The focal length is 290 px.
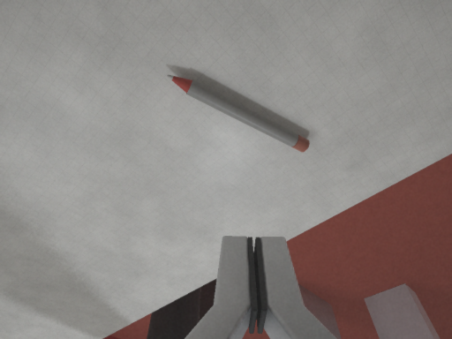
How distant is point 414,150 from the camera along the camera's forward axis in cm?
23.7

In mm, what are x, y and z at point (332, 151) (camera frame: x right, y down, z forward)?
(88, -15, 237)

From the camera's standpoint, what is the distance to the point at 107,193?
26.6cm

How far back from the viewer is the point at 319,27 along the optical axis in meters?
0.18

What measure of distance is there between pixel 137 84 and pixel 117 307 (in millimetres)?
341

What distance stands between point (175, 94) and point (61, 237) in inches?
8.51

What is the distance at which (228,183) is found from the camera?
0.26 metres

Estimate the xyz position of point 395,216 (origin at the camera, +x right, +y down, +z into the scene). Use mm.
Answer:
(974, 272, 1644)

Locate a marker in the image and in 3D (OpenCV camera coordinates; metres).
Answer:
[240,113], at (0.010, -0.040, 0.203)

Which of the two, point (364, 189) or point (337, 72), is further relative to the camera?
point (364, 189)

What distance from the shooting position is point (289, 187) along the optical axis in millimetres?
263

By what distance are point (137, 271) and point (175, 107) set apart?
0.756 feet

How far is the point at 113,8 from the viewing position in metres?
0.17

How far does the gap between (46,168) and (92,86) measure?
9.5 cm

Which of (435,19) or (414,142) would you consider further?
(414,142)

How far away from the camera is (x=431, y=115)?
217 mm

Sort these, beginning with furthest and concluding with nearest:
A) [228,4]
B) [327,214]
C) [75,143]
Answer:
[327,214], [75,143], [228,4]

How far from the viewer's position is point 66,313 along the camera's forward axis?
419 millimetres
